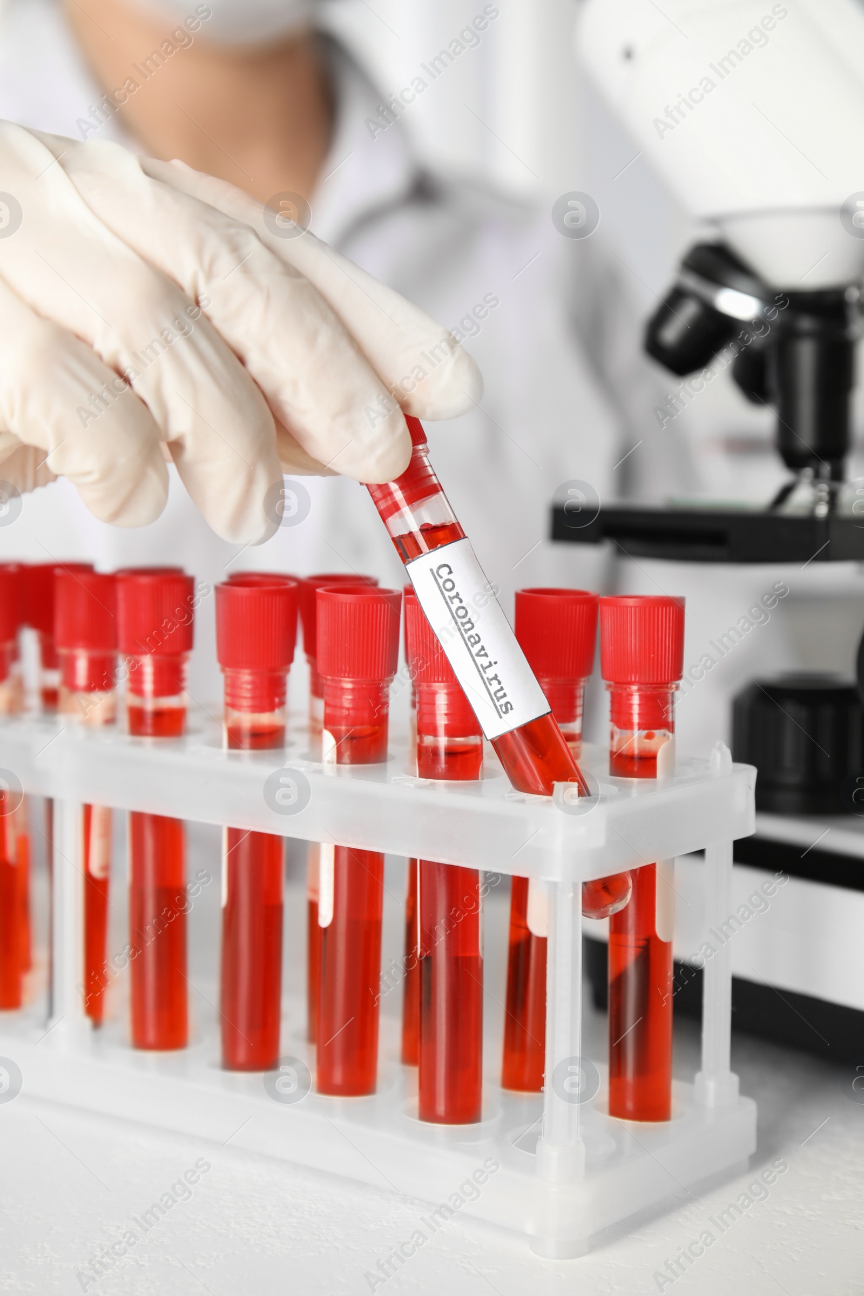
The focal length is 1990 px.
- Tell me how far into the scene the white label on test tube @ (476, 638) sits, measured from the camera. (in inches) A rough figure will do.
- 15 in
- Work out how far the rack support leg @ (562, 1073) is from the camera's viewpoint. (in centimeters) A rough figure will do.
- 36 cm
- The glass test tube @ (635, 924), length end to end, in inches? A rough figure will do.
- 4 in
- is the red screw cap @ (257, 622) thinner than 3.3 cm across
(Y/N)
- Y
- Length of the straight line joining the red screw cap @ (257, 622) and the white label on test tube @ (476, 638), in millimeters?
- 54 mm
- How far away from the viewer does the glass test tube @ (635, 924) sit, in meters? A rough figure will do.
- 0.39 m
